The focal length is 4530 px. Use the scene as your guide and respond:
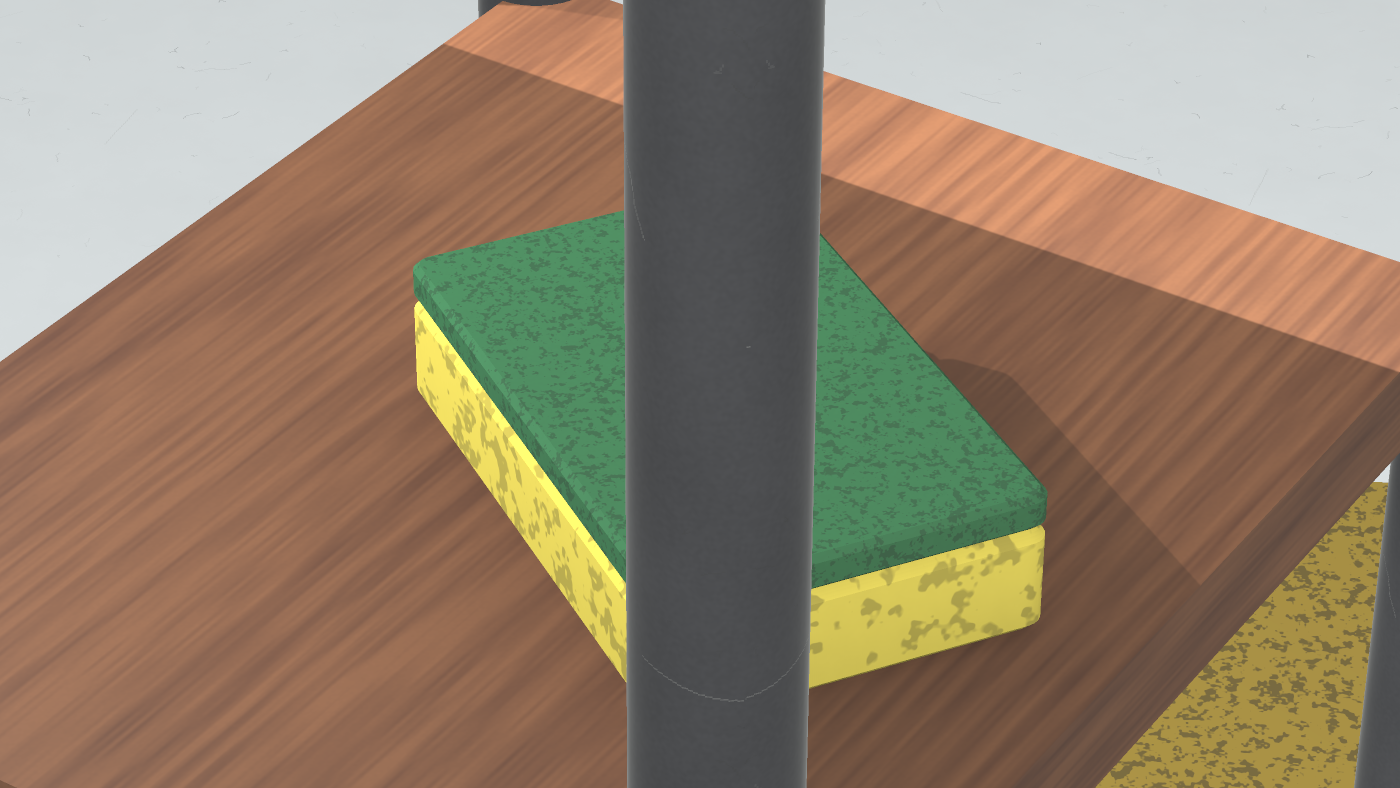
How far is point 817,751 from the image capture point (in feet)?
2.066

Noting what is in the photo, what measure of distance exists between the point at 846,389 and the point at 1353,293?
0.354 feet

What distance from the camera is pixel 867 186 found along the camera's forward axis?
2.467 feet

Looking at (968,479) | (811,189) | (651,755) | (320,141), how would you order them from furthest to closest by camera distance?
(320,141)
(968,479)
(651,755)
(811,189)

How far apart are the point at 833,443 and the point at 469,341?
60 mm

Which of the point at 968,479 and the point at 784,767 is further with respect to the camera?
the point at 968,479

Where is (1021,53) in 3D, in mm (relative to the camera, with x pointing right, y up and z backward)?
(204, 216, -2875)

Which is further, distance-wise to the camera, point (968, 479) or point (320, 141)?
point (320, 141)

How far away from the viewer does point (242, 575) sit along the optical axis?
663 mm

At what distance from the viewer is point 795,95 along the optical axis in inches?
18.82

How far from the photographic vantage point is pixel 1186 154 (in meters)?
2.775

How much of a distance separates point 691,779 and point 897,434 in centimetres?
13.2

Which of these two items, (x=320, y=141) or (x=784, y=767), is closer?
(x=784, y=767)

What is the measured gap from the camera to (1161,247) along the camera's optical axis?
0.737 m

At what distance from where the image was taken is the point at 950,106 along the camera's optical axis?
2.821 meters

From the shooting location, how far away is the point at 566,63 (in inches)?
30.88

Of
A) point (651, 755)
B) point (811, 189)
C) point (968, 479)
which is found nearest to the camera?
point (811, 189)

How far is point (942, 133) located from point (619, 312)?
4.30 inches

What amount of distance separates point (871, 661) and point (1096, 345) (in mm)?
94

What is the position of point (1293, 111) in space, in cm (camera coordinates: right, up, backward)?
(37.0, 17.6, -281.8)

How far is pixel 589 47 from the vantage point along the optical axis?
789 millimetres

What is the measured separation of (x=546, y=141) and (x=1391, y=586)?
0.525ft

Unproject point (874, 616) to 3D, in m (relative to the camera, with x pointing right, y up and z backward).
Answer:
(0.025, -0.031, -0.636)
